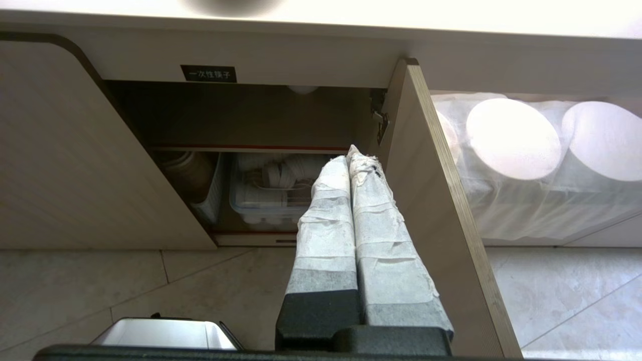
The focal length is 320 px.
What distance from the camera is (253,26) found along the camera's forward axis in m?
0.335

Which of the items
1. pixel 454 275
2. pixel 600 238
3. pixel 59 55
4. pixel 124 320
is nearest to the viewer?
pixel 454 275

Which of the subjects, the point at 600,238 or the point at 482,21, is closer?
the point at 482,21

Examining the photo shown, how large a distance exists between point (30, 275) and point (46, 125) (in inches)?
34.51

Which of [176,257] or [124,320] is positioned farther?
[176,257]

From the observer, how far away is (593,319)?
3.672 ft

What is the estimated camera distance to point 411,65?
36.8 cm

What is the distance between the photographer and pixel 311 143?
762mm

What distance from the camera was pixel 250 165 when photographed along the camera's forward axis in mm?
960

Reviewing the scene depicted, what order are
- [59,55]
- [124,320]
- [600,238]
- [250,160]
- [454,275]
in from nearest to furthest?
[454,275] < [59,55] < [124,320] < [250,160] < [600,238]

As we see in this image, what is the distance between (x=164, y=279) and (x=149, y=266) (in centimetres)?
6.9

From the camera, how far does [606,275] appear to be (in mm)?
1194

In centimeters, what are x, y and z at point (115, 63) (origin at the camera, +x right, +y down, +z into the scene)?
(-25.4, -14.5, 38.7)

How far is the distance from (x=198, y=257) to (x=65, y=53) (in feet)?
2.830

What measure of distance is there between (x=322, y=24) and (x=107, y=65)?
0.888 ft

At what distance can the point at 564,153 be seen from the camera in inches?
32.12

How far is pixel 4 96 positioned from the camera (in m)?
0.409

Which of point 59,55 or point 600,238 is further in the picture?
point 600,238

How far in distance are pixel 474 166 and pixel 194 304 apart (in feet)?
3.062

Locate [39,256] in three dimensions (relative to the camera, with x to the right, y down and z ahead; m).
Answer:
(-0.945, 0.249, 1.060)

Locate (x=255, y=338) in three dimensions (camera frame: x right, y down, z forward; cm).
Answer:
(-21.3, 48.9, 100.3)

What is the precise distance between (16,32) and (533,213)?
41.79 inches

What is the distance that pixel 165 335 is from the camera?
0.788 metres
